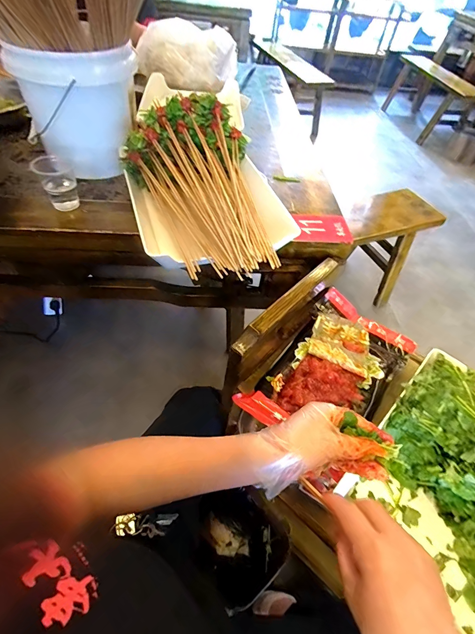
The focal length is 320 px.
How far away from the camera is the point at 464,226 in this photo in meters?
1.930

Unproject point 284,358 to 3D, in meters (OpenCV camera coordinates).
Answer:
(0.078, 0.070, 0.527)

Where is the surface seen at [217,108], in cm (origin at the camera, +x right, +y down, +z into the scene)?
(-3.4, -35.5, 55.7)

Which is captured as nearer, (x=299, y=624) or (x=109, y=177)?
(x=299, y=624)

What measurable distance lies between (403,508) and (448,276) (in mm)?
1575

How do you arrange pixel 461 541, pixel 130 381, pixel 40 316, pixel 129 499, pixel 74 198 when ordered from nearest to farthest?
pixel 129 499
pixel 461 541
pixel 74 198
pixel 130 381
pixel 40 316

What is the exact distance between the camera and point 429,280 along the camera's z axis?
1.626 m

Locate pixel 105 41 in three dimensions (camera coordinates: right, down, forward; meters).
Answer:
(-0.203, -0.423, 0.505)

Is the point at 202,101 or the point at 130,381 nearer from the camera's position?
the point at 202,101

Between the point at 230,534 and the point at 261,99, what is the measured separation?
51.08 inches

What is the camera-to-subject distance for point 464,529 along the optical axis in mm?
401

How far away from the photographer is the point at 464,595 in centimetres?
36.7

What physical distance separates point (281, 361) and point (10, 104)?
998 mm

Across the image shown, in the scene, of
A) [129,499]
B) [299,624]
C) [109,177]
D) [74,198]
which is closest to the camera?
[129,499]

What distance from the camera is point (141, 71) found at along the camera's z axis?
1.064 metres

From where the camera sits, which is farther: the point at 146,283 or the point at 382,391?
the point at 146,283

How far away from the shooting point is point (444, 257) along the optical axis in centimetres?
175.2

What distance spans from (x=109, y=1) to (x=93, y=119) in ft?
0.729

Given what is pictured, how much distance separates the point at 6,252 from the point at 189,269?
1.453ft

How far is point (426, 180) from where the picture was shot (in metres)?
2.320

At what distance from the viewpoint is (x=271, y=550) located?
28.18 inches

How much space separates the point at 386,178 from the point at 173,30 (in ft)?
6.110

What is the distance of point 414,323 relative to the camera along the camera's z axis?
54.31 inches
